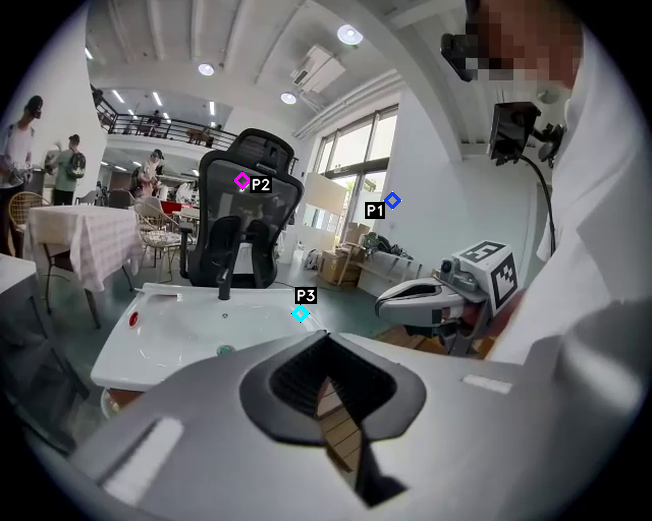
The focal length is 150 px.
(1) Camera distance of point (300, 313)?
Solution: I'd say 1.8 feet.
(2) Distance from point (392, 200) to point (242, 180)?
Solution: approx 8.8 feet
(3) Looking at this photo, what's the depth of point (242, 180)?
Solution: 2.0 feet from the camera.
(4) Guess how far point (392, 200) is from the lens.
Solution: Point (392, 200) sits about 8.5 feet away.
